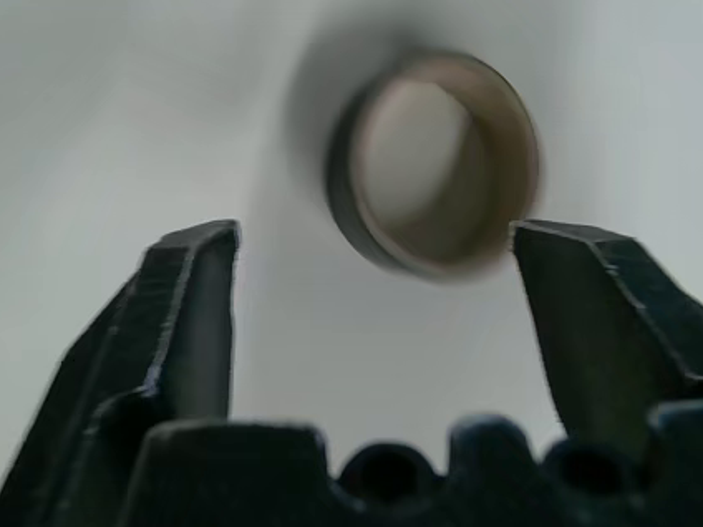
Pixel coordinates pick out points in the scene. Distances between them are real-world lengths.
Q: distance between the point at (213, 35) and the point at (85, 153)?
About 1.5 in, straight-line.
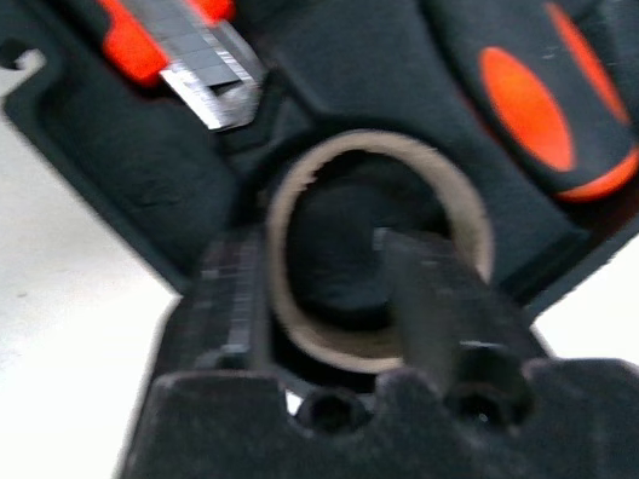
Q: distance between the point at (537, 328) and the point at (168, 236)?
About 4.1 in, straight-line.
